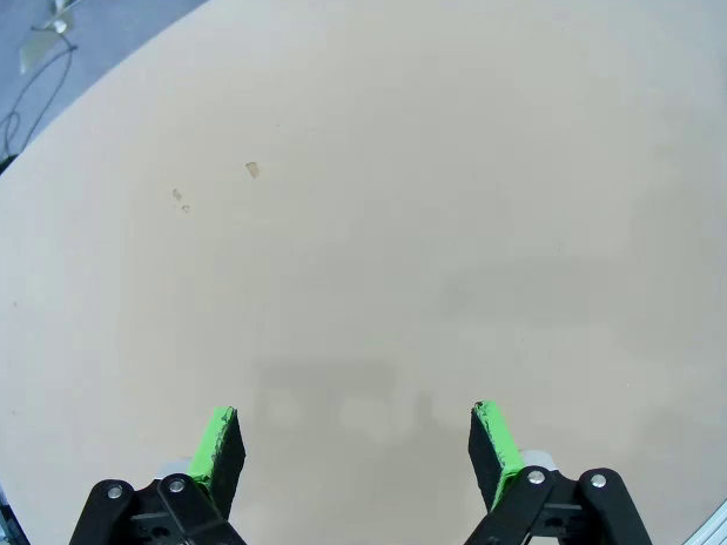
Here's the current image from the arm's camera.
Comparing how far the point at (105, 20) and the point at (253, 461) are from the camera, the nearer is the point at (253, 461).
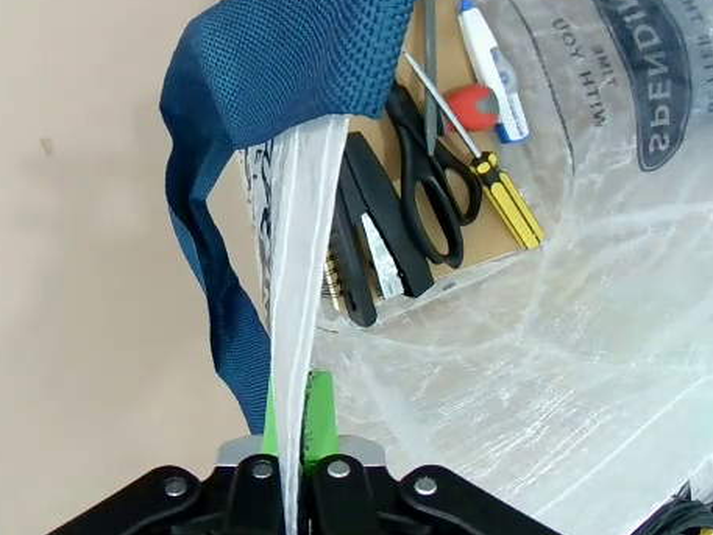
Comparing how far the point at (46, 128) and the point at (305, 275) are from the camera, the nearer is the point at (305, 275).
